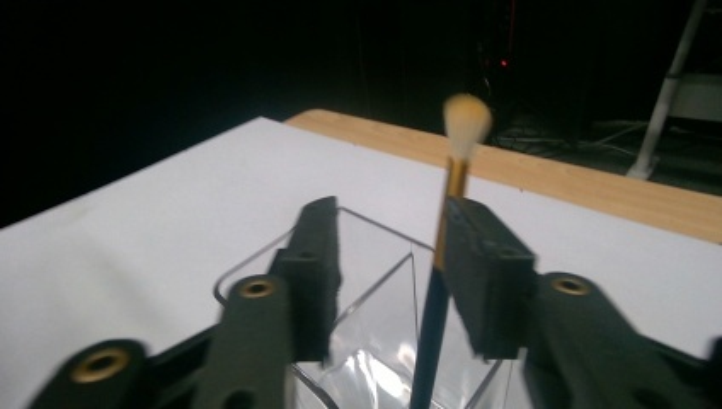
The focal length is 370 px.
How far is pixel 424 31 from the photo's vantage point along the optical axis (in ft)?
4.681

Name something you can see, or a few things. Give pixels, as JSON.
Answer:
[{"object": "brush", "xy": [457, 178]}]

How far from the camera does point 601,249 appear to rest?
0.845ft

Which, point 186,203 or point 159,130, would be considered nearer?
point 186,203

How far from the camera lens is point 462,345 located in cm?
21.3

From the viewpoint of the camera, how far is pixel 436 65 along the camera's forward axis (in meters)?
1.486

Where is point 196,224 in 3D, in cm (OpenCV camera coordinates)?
(-15.4, 1.9, 34.7)

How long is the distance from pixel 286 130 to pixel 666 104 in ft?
4.397

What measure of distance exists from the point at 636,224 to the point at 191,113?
91.9cm

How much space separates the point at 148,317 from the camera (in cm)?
25.6

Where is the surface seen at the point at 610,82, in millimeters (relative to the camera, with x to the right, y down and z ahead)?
(1156, -562, 1698)

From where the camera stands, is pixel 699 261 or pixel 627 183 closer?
pixel 699 261

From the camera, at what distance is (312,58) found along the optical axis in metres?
1.200

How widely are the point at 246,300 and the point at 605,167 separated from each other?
1.778 metres

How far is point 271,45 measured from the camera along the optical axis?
1.059 meters

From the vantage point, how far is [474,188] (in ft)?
1.121

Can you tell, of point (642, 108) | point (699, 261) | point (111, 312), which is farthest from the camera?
point (642, 108)

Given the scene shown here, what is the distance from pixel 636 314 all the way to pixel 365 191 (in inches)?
8.90
